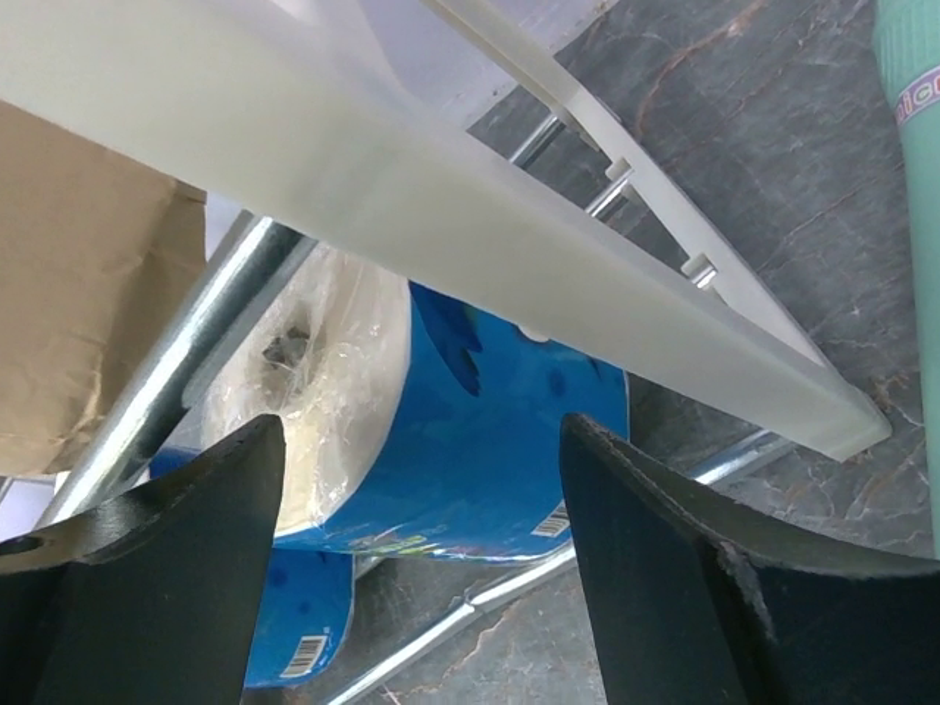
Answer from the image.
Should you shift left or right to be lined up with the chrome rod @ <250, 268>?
left

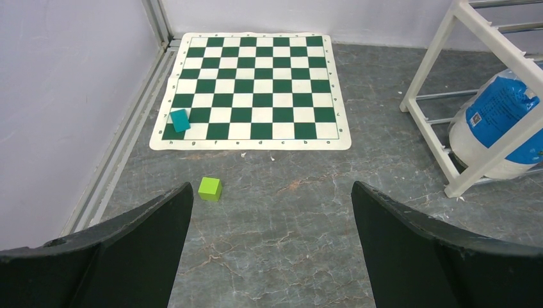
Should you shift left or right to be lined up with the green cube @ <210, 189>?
left

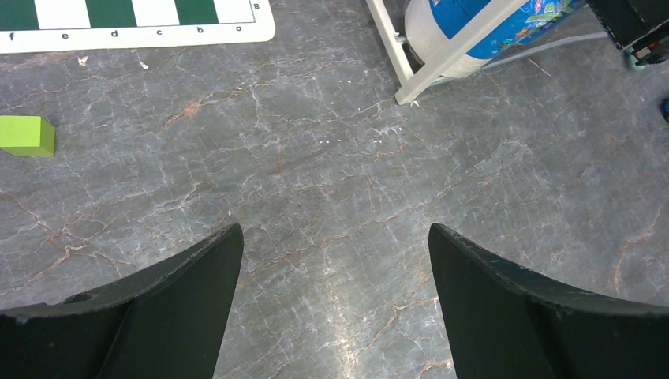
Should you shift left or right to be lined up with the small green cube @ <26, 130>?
left

